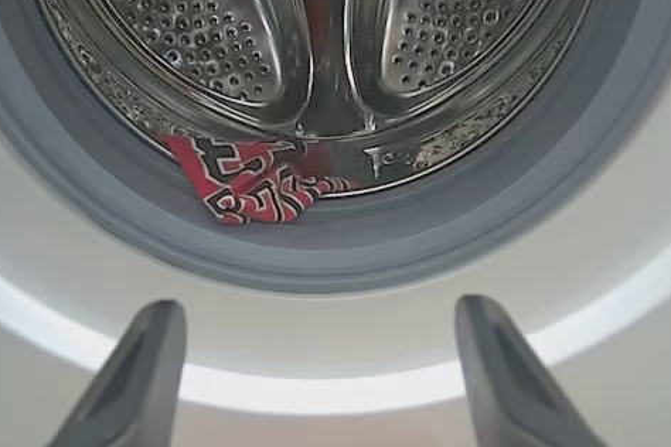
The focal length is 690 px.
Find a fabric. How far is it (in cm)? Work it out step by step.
Location: (254, 178)
Opposite edges: (188, 179), (348, 186)
Size in pixels = sqrt((348 - 188)**2 + (186 - 179)**2) = 160 px
True size ~ 8.6 cm
Distance = focal length * true size / size in pixels = 690 * 8.6 / 160 = 37.1 cm
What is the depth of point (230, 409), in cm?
36.9
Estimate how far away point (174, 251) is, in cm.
33.6
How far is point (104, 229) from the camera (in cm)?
33.2
